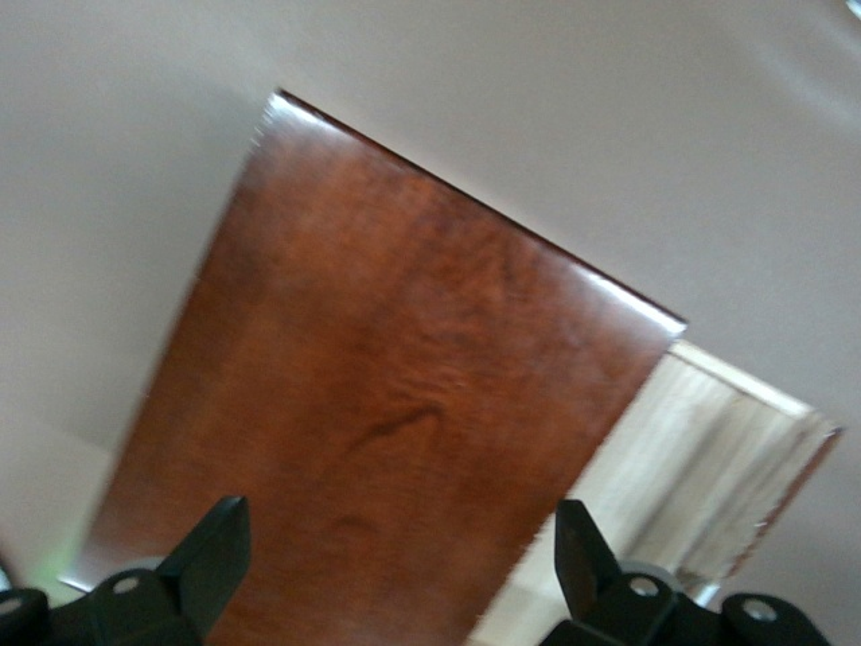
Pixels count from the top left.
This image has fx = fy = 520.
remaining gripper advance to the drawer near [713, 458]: 0.234 m
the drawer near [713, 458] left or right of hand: right
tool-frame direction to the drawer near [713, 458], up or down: down
